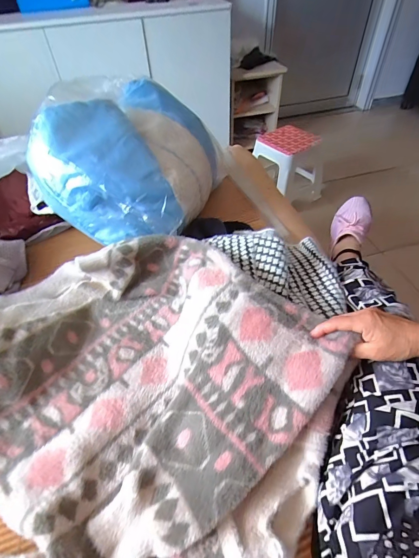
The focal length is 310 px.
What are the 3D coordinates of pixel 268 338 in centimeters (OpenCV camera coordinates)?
(8.1, 8.1, 42.7)

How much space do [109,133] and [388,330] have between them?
58.7 cm

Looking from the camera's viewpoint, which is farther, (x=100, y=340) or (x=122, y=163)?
(x=122, y=163)

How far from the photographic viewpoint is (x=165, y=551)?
35.0 centimetres

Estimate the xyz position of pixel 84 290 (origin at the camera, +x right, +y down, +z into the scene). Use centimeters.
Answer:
(-24.2, 2.2, 60.1)

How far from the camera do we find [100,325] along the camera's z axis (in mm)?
574

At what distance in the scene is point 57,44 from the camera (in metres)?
1.31

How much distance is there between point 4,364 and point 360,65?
2595mm

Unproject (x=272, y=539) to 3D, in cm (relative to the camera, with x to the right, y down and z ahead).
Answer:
(7.2, 30.0, 35.7)

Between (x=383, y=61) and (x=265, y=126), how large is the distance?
0.86 metres

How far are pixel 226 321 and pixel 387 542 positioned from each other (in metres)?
0.28

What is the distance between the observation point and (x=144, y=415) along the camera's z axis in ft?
1.53

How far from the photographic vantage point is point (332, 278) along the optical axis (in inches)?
22.23

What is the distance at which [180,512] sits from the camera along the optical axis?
366 millimetres

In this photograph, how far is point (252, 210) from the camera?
0.82m

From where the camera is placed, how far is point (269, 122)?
2081 mm

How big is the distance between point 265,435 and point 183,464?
0.12 meters

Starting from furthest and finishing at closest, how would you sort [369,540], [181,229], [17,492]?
[181,229] → [17,492] → [369,540]

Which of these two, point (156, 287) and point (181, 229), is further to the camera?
point (181, 229)

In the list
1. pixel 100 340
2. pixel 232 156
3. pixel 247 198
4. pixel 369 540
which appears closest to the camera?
pixel 369 540

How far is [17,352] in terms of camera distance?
1.590 feet

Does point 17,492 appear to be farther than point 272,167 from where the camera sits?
No

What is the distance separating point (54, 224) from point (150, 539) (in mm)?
660
